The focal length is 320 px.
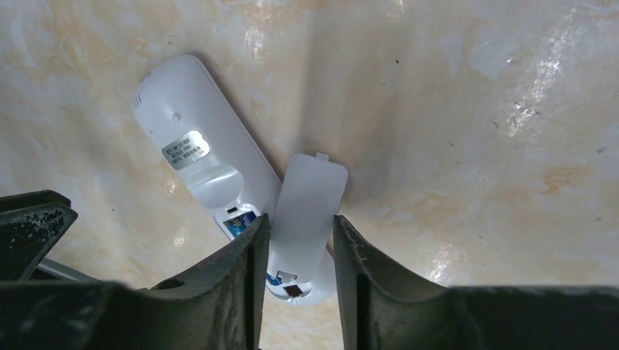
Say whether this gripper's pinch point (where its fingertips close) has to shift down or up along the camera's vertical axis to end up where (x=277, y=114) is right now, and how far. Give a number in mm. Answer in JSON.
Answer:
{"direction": "up", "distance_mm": 49}

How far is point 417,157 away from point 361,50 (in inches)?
1.91

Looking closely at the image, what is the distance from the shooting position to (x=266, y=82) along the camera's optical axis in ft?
0.443

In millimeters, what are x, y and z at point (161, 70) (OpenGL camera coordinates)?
(-64, 46, -134)

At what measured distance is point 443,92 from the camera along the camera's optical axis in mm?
115

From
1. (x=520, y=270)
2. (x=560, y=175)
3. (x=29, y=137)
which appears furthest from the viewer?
(x=29, y=137)

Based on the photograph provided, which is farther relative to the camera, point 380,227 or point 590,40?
point 380,227

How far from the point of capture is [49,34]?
15.8 centimetres

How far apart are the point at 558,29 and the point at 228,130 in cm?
12.5

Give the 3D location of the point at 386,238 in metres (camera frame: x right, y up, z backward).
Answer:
(0.038, -0.031, -0.158)

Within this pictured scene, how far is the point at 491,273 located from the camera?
0.148 m

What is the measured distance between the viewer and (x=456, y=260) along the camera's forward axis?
0.496ft

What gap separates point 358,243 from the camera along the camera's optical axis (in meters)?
0.105

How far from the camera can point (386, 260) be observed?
9.2 centimetres

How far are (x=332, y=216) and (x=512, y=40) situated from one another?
0.094m

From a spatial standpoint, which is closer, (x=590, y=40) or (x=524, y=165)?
(x=590, y=40)

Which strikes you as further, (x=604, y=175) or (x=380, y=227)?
(x=380, y=227)

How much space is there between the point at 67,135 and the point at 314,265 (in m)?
0.172

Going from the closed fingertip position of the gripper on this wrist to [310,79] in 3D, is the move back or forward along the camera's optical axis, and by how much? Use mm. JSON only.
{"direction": "back", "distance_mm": 21}

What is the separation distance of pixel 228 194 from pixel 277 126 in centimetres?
3.9

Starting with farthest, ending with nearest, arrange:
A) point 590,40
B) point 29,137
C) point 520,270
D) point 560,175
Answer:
point 29,137
point 520,270
point 560,175
point 590,40

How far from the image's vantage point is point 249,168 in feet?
0.481

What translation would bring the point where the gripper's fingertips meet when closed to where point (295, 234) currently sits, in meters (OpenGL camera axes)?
(-0.003, -0.006, 0.001)

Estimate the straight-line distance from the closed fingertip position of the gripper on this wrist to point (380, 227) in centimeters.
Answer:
3.9

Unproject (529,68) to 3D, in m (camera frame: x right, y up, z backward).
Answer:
(0.073, 0.036, -0.103)

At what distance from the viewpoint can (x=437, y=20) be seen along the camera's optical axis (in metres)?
0.105

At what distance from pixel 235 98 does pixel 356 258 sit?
92 mm
